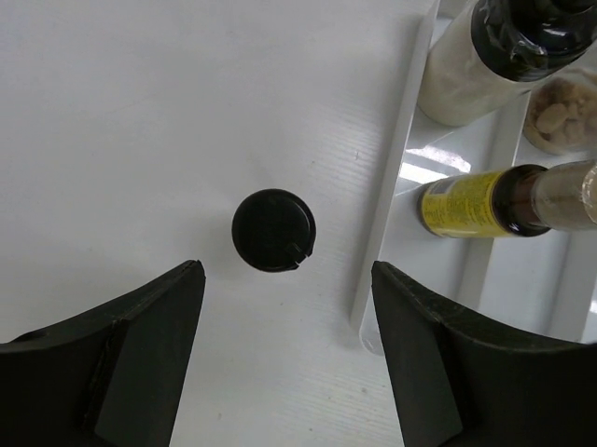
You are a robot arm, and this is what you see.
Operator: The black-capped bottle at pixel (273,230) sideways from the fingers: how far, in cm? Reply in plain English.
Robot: For the black-capped bottle at pixel (273,230): 0.7 cm left.
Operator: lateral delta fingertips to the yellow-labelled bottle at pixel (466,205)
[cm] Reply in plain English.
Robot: For the yellow-labelled bottle at pixel (466,205): 10.0 cm right.
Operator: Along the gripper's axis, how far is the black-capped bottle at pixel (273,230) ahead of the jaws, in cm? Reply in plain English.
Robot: I'd say 2.8 cm.
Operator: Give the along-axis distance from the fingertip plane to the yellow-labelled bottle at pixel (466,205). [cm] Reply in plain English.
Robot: That'd be 5.8 cm.
